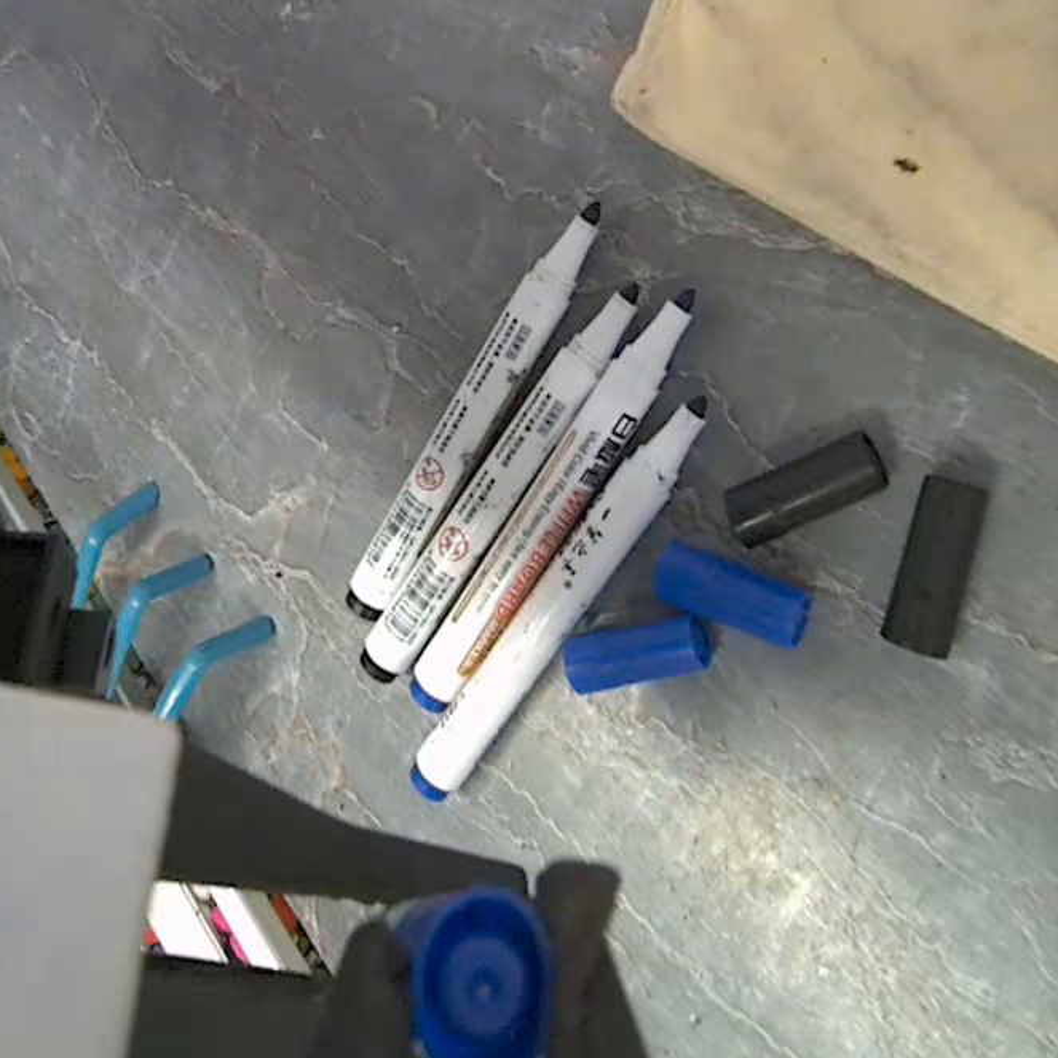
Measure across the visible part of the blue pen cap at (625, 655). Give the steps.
True span ≈ 3.7 cm
Endpoints: (564, 668), (711, 638)
Apparent span = √((711 - 564)² + (668 - 638)²) = 150 px
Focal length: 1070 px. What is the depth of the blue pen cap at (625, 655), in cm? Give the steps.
Depth = focal length × true span / apparent span = 1070 × 3.7 / 150 = 26.4 cm
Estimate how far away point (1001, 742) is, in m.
0.222
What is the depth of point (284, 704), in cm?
33.0
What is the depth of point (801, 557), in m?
0.247
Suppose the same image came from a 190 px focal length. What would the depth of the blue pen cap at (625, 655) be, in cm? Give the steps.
Depth = focal length × true span / apparent span = 190 × 3.7 / 150 = 4.7 cm
